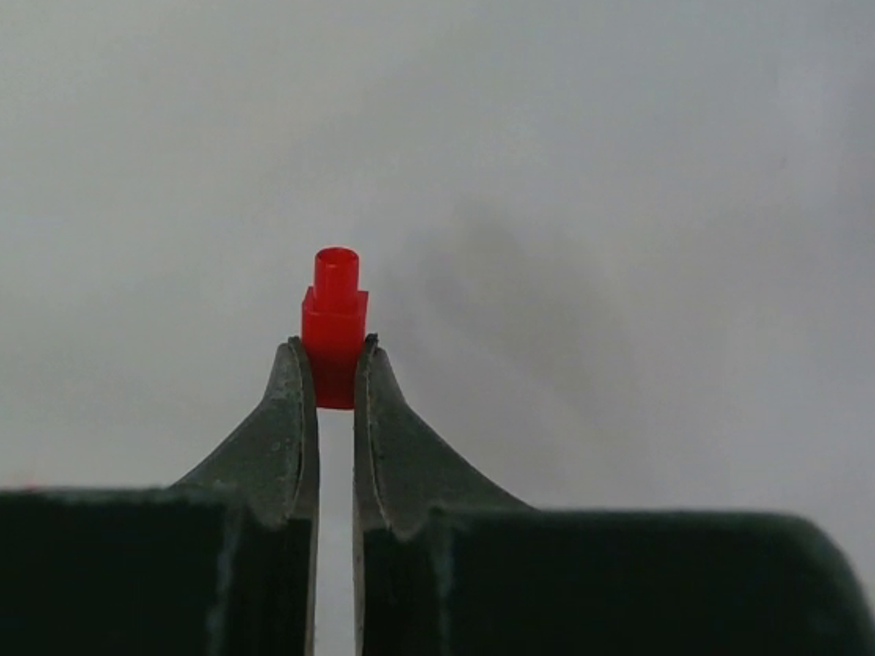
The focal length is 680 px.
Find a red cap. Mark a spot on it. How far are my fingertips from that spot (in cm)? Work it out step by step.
Where the fingertips would meet: at (338, 355), depth ~ 14.9 cm
Red cap: at (332, 301), depth ~ 13.3 cm
Ahead = object depth - fingertip depth = 13.3 - 14.9 = -1.6 cm
Right of the fingertips ~ -0.1 cm
Down from the fingertips ~ -1.2 cm
Distance = sqrt(ahead**2 + right**2 + down**2) = sqrt((-1.6)**2 + (-0.1)**2 + (-1.2)**2) = 2.0 cm
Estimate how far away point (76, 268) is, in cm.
16.9
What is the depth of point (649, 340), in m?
0.237
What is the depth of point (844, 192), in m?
0.212
